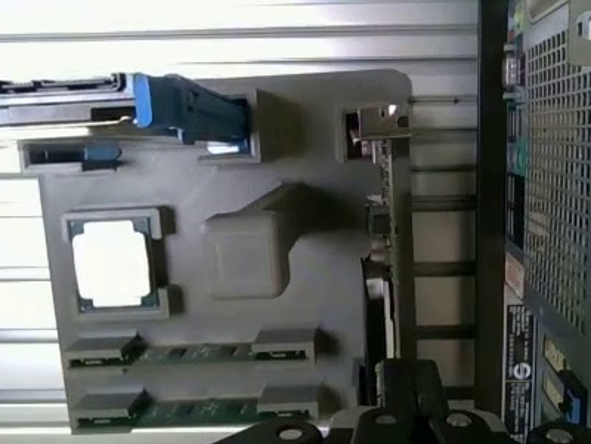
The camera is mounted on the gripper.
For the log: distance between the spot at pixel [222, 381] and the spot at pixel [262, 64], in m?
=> 0.19 m
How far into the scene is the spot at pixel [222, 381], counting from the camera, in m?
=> 0.36 m
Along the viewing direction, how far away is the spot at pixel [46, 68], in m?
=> 0.36 m
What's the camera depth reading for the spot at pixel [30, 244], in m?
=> 0.37 m
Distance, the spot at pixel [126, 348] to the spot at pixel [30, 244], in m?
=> 0.09 m
